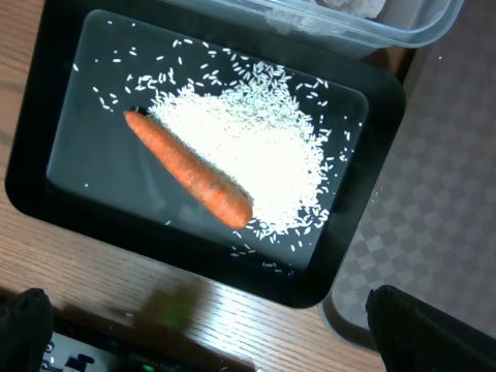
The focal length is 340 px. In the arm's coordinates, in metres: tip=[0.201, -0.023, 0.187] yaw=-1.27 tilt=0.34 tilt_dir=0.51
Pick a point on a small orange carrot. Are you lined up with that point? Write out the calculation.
Small orange carrot: at (212, 190)
Spot straight below the gripper: (221, 202)
Error right in the image ~ -0.008 m
Error up in the image ~ 0.009 m
Image right, in the arm's axes = (cos(yaw), sin(yaw)) = (cos(-1.27), sin(-1.27)) = (0.296, -0.955)
Image up, in the arm's axes = (-sin(yaw), cos(yaw)) = (0.955, 0.296)
Move = error right * image right + error up * image up = -0.008 * (0.296, -0.955) + 0.009 * (0.955, 0.296) = (0.006, 0.010) m
Goal = tip + move = (0.201, -0.023) + (0.006, 0.010) = (0.207, -0.013) m
Distance to move = sqrt(0.006**2 + 0.010**2) = 0.012 m
Lined up (within 0.02 m)? 0.012 < 0.02, so yes
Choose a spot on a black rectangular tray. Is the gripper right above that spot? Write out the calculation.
Black rectangular tray: at (67, 128)
Spot straight below the gripper: (221, 202)
Error right in the image ~ -0.138 m
Error up in the image ~ 0.058 m
Image right, in the arm's axes = (cos(yaw), sin(yaw)) = (cos(-1.27), sin(-1.27)) = (0.296, -0.955)
Image up, in the arm's axes = (-sin(yaw), cos(yaw)) = (0.955, 0.296)
Move = error right * image right + error up * image up = -0.138 * (0.296, -0.955) + 0.058 * (0.955, 0.296) = (0.015, 0.149) m
Goal = tip + move = (0.201, -0.023) + (0.015, 0.149) = (0.216, 0.126) m
Distance to move = sqrt(0.015**2 + 0.149**2) = 0.150 m
Lined up (within 0.02 m)? 0.150 >= 0.02, so no
